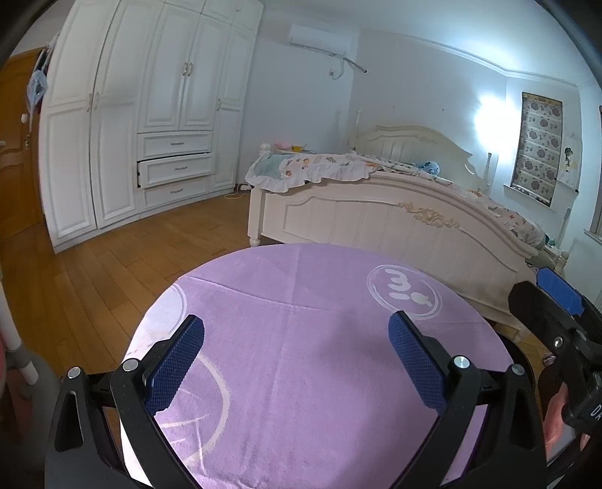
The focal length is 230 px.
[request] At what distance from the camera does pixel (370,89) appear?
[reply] About 2.432 metres.
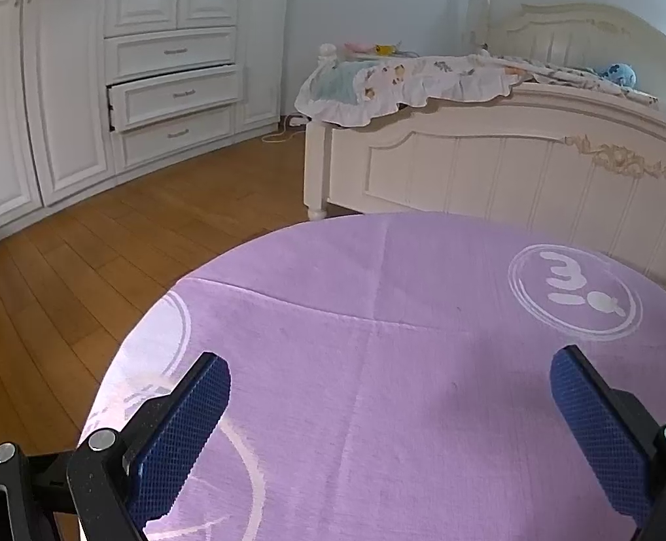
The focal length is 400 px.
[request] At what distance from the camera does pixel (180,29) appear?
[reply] About 1.746 metres.
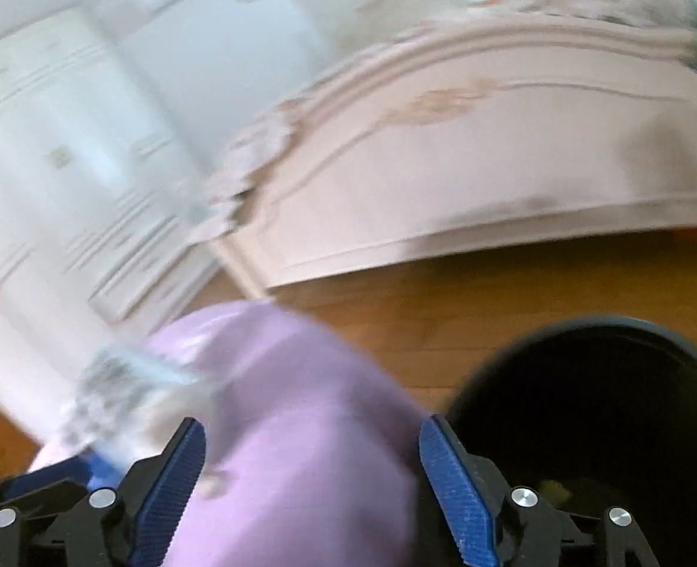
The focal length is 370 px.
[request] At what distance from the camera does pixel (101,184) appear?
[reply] About 1.929 metres.
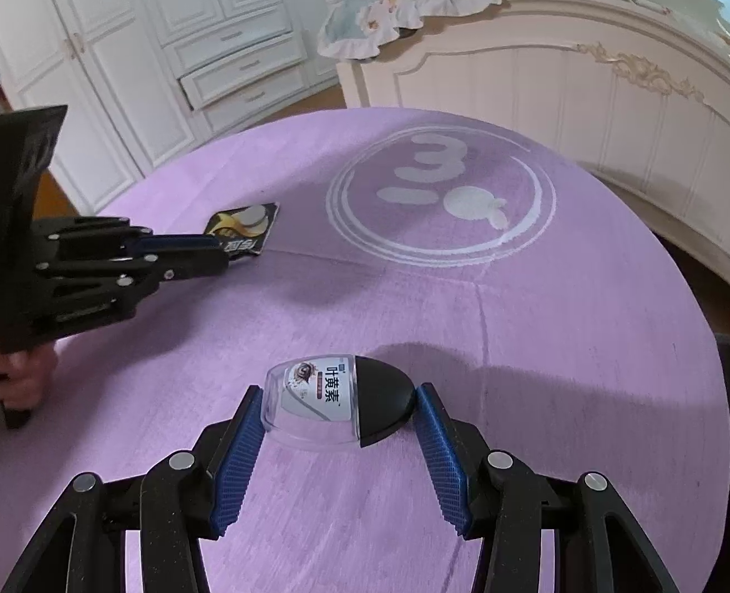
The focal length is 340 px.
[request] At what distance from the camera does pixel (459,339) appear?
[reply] About 0.144 metres.
